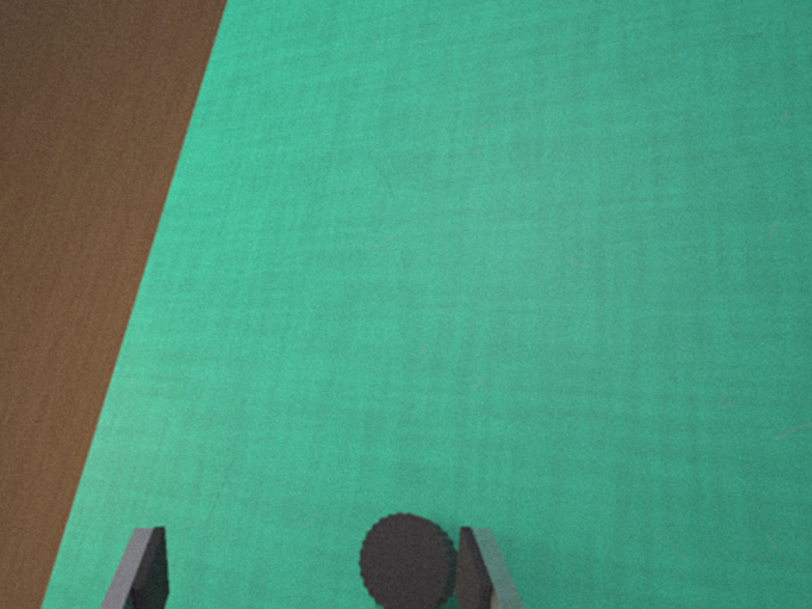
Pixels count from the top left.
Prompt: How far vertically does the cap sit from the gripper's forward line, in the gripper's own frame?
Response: 5.4cm down.

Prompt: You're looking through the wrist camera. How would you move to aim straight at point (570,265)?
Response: 9.1cm to the right / 2.7cm up.

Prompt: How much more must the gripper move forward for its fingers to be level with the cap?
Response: 6.3cm.

